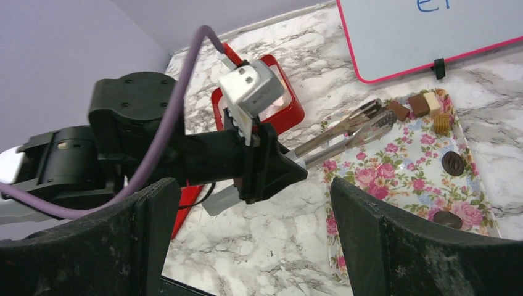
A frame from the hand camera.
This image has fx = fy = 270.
[INFO] lateral correction for the chocolate at pixel 416,101: Right
[INFO] the floral tray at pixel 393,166 offset left or right of the jaws: Right: 21.3 centimeters
[INFO] fingertip approach distance the chocolate at pixel 416,101: 26.2 centimeters
[INFO] jaw tips to the floral tray forward along the gripper's pointing direction: 17.1 centimeters
